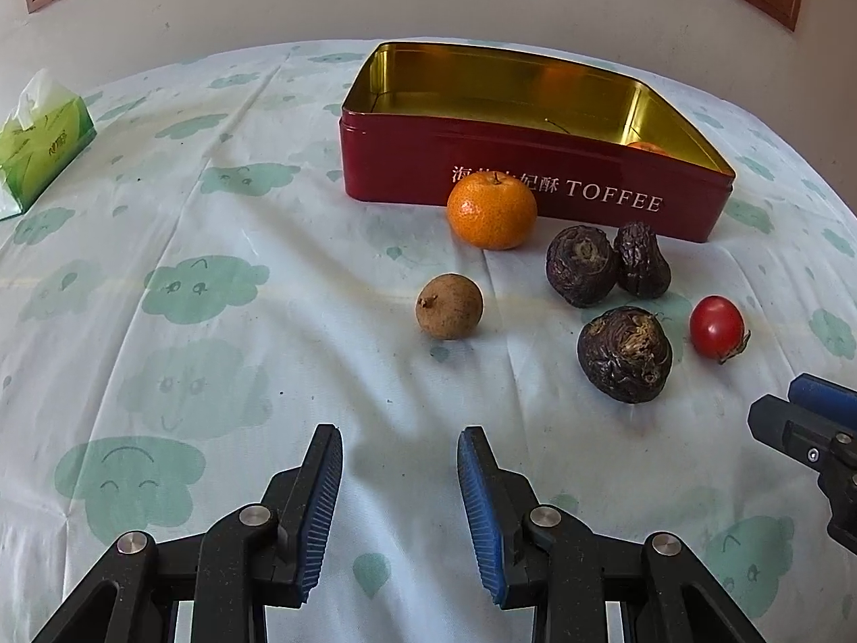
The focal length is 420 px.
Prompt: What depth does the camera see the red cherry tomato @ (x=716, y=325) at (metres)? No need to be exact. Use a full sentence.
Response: From the lens, the red cherry tomato @ (x=716, y=325) is about 0.14 m away.

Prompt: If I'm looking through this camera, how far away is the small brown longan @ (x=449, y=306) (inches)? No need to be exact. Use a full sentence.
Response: The small brown longan @ (x=449, y=306) lies at roughly 6 in from the camera.

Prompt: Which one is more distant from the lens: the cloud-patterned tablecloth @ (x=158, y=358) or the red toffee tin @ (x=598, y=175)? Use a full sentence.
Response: Between the cloud-patterned tablecloth @ (x=158, y=358) and the red toffee tin @ (x=598, y=175), the greater distance from the camera belongs to the red toffee tin.

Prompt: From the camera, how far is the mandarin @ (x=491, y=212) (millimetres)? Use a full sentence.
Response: The estimated depth of the mandarin @ (x=491, y=212) from the camera is 174 mm.

